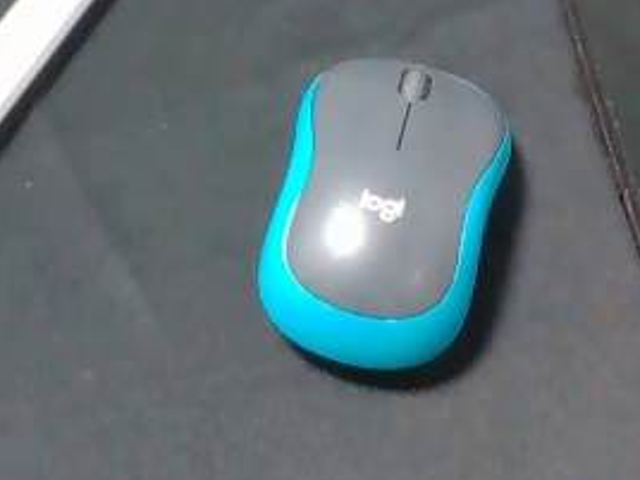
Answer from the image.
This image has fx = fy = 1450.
(1) Checking: how far is the surface at (111, 466) from my camera right now?
a: 0.368 meters b: 0.123 meters c: 0.212 meters d: 0.071 meters
Solution: a
(2) Check which of the surface at (46, 464) and the surface at (206, 72) is farther from the camera.
a: the surface at (206, 72) b: the surface at (46, 464)
Solution: a
(3) How far back from the lens is the surface at (46, 189)?
a: 0.119 meters b: 0.064 meters c: 0.404 meters d: 0.219 meters
Solution: c
